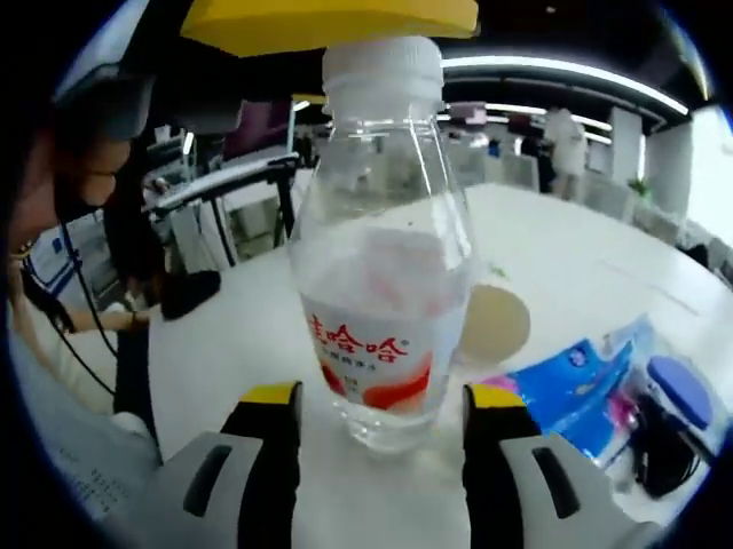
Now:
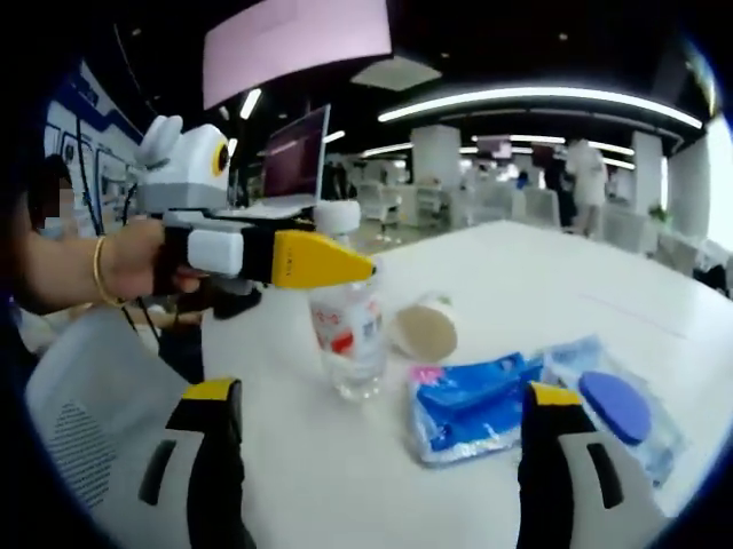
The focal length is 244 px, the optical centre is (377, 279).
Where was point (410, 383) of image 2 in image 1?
hidden
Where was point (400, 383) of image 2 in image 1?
[457, 407]
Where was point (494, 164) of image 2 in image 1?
[463, 131]
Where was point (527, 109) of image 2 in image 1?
[502, 78]
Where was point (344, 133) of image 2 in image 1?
[310, 103]
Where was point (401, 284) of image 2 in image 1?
hidden
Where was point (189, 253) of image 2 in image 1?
moved
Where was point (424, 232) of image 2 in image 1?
[395, 199]
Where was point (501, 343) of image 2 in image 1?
[559, 329]
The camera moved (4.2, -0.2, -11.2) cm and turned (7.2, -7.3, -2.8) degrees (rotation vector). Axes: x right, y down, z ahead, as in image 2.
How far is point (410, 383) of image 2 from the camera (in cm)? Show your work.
In image 1: hidden, so can't triangulate
Estimated depth ≈ 22.2 cm
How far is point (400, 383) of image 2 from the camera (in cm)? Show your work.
In image 1: (457, 407)
Lens distortion: too large to triangulate
Estimated depth ≈ 23.2 cm
